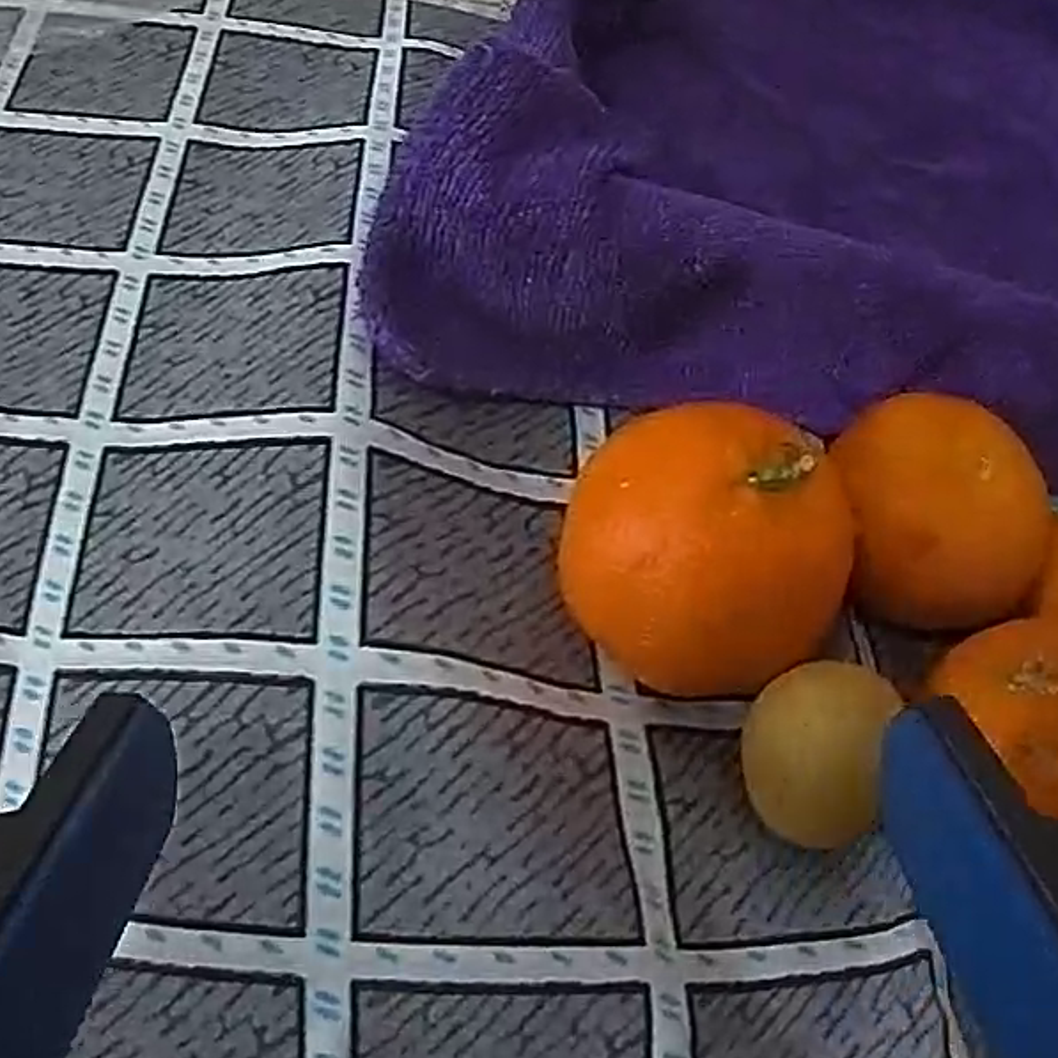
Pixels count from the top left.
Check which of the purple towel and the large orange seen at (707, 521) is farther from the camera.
purple towel
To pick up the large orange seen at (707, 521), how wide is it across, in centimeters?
4.1
